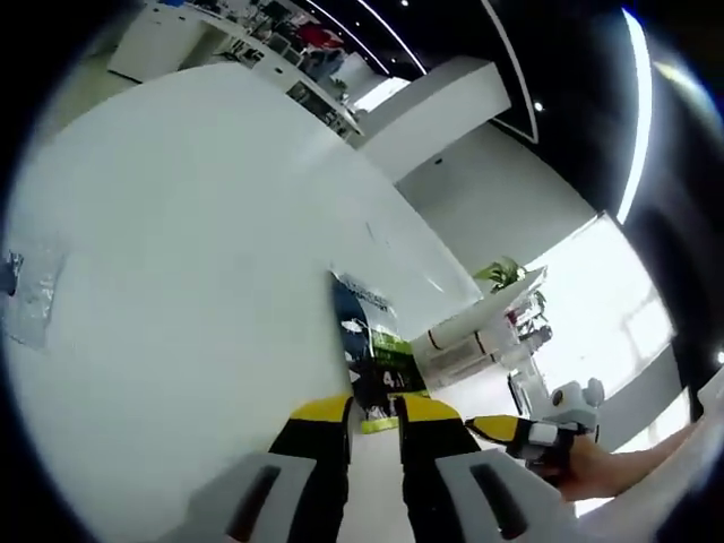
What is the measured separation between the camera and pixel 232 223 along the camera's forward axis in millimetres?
155

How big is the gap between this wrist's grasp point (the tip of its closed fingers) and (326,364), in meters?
0.049

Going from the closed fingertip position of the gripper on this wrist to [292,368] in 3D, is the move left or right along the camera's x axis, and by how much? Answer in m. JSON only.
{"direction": "left", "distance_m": 0.048}

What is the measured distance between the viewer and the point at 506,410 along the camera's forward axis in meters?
0.558

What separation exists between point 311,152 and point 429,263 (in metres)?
0.423

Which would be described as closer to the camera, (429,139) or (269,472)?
(269,472)

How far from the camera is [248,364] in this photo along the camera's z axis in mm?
115

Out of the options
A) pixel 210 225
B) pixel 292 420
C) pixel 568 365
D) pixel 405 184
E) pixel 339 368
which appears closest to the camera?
pixel 292 420

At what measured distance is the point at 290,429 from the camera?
77 millimetres

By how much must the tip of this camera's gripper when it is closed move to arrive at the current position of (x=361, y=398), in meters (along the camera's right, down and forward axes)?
(-0.006, 0.033, 0.042)

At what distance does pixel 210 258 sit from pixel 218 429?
0.332ft

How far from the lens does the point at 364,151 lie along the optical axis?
2.253 m

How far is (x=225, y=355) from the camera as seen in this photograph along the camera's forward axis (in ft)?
0.347

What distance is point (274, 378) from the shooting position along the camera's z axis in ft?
0.404

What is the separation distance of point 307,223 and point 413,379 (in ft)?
0.661

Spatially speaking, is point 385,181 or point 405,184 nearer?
point 385,181

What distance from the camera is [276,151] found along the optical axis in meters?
0.278

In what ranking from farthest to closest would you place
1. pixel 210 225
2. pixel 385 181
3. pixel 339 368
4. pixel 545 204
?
1. pixel 545 204
2. pixel 385 181
3. pixel 339 368
4. pixel 210 225

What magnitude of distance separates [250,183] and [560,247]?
109.32 inches

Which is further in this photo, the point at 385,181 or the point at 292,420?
the point at 385,181

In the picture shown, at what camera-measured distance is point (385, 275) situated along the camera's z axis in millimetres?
342

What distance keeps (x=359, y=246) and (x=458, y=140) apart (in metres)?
3.636

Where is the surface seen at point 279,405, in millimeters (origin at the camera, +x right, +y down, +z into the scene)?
(-52, 66, 116)

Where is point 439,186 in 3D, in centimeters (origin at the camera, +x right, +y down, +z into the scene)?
(91.3, -138.0, 297.3)

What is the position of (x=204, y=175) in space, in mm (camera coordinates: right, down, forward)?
(-141, -93, 147)

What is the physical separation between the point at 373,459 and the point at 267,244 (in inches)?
7.26

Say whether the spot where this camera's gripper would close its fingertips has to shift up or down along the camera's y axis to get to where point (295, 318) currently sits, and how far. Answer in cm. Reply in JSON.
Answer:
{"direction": "up", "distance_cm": 2.8}
